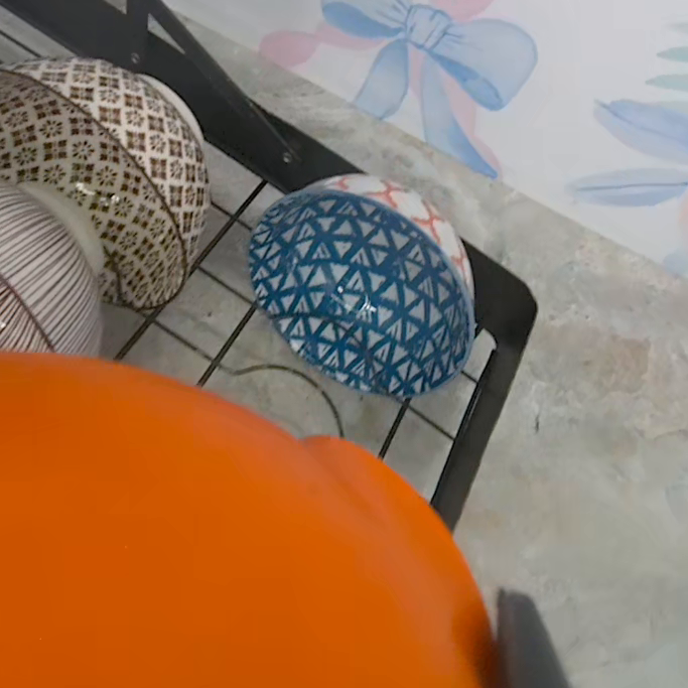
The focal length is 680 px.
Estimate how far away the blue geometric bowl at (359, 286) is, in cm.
30.3
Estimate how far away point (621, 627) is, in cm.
35.5
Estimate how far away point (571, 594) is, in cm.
35.4
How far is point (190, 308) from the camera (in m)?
0.34
